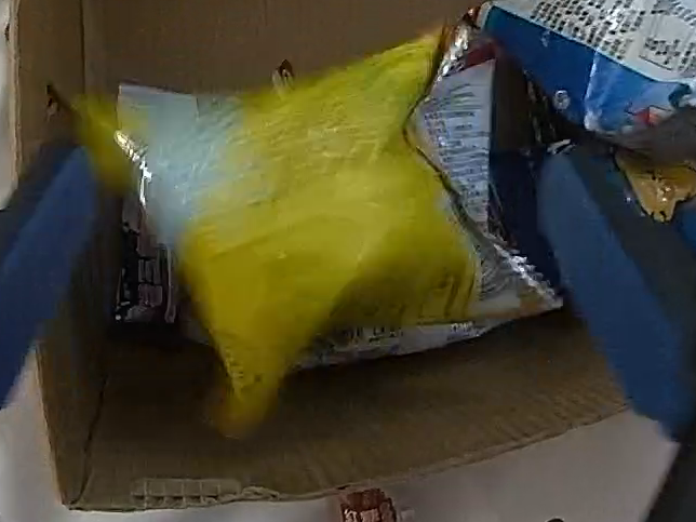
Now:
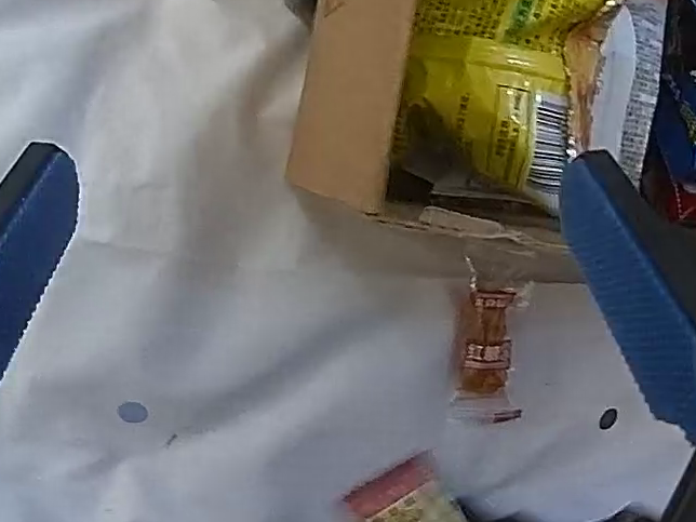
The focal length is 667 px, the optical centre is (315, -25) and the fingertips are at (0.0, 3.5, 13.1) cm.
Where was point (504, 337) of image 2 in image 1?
[381, 499]
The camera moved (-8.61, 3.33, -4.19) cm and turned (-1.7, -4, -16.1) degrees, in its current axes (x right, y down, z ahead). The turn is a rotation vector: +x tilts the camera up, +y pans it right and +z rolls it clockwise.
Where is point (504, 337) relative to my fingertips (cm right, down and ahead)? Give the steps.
Same point in image 1: (381, 499)
Lens distortion: too large to triangulate
Depth ≈ 22.3 cm
Right of the camera ≈ 7.3 cm
Down from the camera ≈ 14.0 cm
Offset = (right, down, depth) - fingertips = (7.3, 14.0, 22.3) - (0.0, 3.5, 13.1) = (7.3, 10.5, 9.2) cm
Would closing now pinch that exact spot? no
